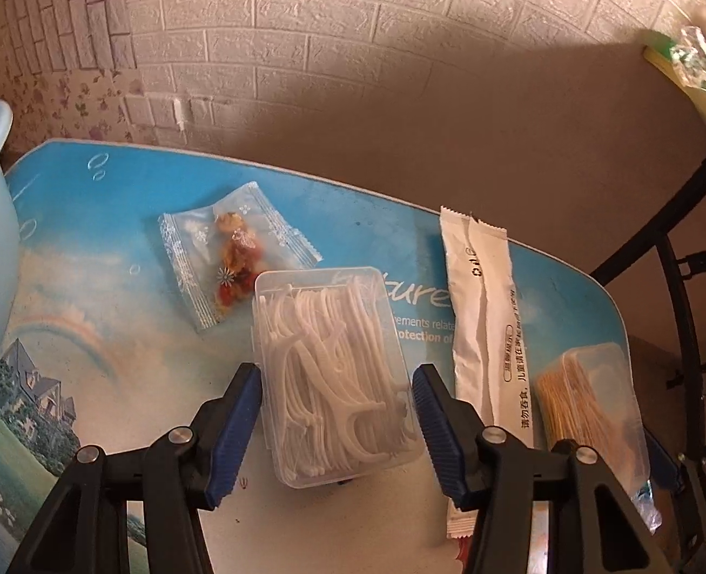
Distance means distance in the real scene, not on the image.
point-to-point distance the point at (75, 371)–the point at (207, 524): 9.8 cm
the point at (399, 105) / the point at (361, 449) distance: 53.4 cm
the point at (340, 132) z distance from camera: 56.4 cm
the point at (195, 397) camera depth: 12.8 cm
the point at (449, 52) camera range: 39.0 cm
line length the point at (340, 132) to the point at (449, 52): 25.1 cm
